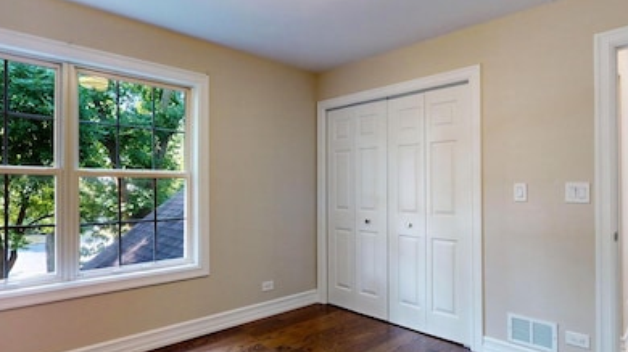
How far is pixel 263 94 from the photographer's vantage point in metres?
3.69

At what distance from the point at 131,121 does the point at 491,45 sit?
2722 mm

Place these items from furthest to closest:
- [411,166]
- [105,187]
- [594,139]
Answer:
[411,166] → [105,187] → [594,139]

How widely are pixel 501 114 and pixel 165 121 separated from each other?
2543mm

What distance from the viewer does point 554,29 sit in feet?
8.47

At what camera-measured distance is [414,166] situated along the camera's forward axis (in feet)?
11.1

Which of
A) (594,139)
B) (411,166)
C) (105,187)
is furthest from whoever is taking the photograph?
(411,166)

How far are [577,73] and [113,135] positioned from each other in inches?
124

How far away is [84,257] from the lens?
8.88 feet

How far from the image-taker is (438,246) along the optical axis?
10.6ft

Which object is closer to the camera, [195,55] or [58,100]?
[58,100]

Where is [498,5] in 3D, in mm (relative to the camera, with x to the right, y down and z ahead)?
(1214, -1125, 2643)

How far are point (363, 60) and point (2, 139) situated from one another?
285 centimetres

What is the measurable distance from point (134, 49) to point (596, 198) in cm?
322

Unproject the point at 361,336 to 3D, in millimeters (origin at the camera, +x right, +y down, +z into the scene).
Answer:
(384, 1319, 3194)

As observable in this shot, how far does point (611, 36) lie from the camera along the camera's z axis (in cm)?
235

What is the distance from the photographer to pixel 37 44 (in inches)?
96.4

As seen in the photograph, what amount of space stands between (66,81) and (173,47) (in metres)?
0.80

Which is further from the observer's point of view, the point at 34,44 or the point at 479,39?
the point at 479,39

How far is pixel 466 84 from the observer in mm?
3035

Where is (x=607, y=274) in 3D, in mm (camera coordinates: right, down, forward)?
(1729, 581, 2331)

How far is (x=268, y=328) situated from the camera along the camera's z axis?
3334 millimetres

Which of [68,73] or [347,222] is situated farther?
[347,222]
